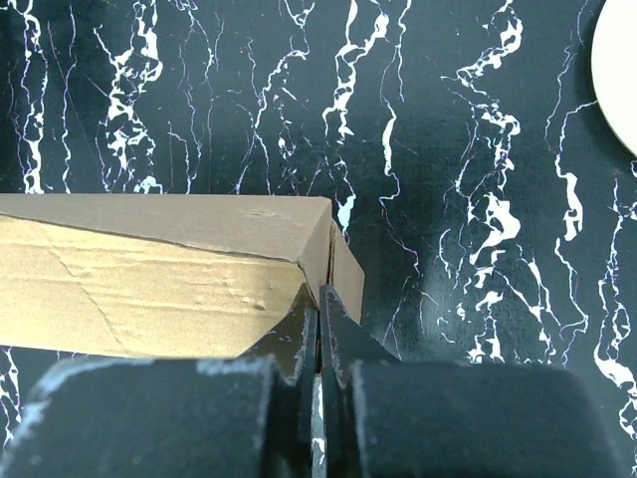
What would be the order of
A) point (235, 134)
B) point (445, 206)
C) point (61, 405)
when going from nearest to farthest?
point (61, 405), point (445, 206), point (235, 134)

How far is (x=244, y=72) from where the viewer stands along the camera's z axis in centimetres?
35.4

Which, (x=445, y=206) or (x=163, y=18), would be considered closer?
(x=445, y=206)

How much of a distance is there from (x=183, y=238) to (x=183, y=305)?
26 mm

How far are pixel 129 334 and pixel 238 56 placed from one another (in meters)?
0.284

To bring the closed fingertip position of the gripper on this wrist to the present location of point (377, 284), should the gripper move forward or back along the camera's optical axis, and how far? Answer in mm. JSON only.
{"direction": "forward", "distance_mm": 177}

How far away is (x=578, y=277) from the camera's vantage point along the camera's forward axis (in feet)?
0.976

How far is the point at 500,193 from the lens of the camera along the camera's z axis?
310 mm

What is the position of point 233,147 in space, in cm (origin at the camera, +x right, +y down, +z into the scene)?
(-8.1, -8.6, 35.3)

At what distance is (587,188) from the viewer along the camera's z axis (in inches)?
11.74

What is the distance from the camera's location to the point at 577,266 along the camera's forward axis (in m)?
0.298

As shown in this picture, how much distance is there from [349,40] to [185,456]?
0.364 m

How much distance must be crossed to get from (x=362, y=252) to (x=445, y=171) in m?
0.094

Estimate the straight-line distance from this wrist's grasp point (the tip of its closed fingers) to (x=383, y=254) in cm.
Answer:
18.5

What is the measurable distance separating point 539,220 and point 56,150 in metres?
0.453

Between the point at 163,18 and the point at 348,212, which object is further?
the point at 163,18

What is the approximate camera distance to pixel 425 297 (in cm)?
31.9

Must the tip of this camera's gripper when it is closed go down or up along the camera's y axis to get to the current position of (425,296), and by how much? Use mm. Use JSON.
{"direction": "down", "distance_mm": 24}

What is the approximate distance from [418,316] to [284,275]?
0.699 ft

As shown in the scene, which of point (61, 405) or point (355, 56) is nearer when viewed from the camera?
point (61, 405)

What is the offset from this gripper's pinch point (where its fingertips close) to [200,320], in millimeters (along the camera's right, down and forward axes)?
(-46, 11, 2)

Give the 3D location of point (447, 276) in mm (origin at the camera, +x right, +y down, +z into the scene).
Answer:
(101, 27, 316)

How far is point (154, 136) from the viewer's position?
14.50 inches

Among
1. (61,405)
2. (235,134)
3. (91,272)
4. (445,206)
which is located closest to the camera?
(61,405)

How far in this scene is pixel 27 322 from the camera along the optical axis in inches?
7.05

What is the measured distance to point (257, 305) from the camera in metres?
0.142

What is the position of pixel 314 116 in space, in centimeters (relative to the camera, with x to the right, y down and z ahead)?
(-0.7, -11.1, 34.0)
